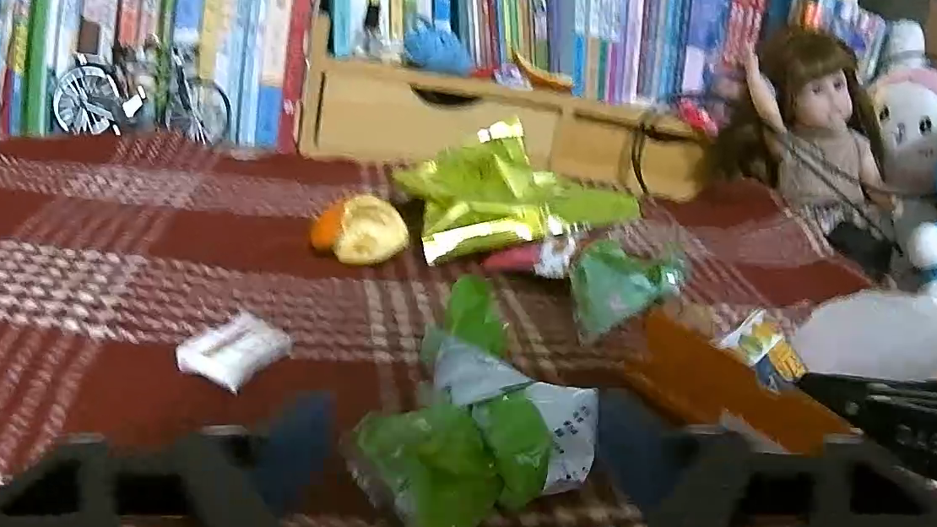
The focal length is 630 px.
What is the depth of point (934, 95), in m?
0.53
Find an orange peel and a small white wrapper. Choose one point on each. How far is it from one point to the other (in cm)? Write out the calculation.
Orange peel: pixel (361, 230), depth ≈ 34.9 cm
Small white wrapper: pixel (230, 349), depth ≈ 22.4 cm
Offset across the image ≈ 5.6 cm
Depth offset = 34.9 − 22.4 = 12.5 cm
Distance = √(offset across the image² + depth offset²) = √(5.6² + 12.5²) = 13.7 cm
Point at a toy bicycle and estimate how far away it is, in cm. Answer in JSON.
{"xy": [134, 103], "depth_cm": 49.9}
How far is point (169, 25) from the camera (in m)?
0.52
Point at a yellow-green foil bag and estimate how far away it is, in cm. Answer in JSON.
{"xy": [498, 197], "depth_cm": 38.3}
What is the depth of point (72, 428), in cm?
17.7
